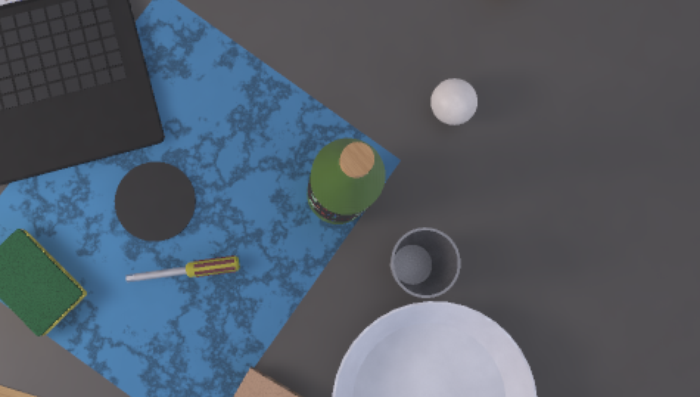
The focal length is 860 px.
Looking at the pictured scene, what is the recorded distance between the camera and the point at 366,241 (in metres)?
1.062

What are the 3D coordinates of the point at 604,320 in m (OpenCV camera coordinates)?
(0.314, 0.151, 1.074)

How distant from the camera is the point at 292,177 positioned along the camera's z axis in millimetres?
1062

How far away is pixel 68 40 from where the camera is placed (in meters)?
1.046

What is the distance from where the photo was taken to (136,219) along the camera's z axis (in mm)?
1039

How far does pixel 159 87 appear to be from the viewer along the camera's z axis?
3.481 ft

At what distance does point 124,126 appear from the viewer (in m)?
1.041

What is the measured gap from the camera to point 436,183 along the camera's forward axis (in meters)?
1.075

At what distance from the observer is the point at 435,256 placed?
104.1 centimetres

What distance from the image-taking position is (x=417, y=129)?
1.080 m
